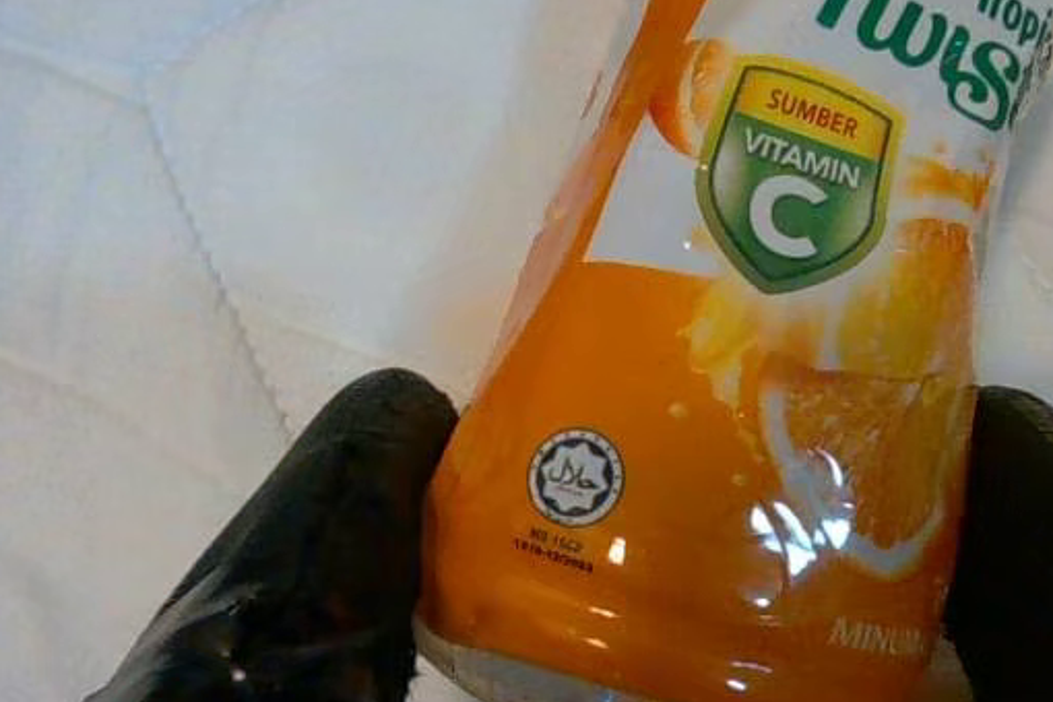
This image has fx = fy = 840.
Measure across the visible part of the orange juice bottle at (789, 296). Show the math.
Physical size ~ 4.3 cm
Edges: (540, 239), (971, 339)
Apparent size = sqrt((971 - 540)**2 + (339 - 239)**2) = 442 px
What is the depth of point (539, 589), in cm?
7.0
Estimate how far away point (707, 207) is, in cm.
7.6
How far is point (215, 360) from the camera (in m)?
0.126
